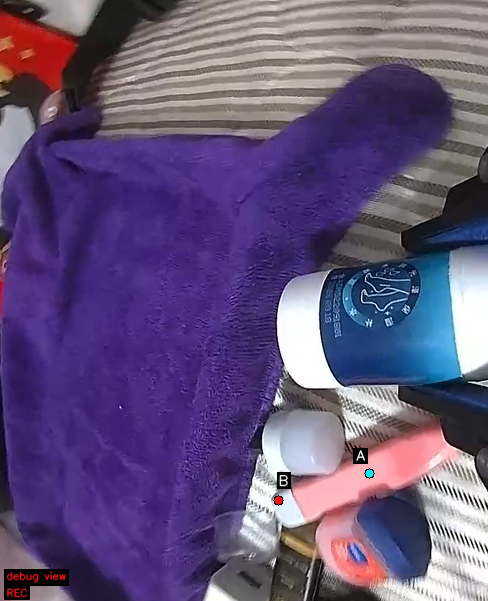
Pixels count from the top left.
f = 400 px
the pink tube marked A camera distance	11.8 centimetres
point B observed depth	14.2 centimetres
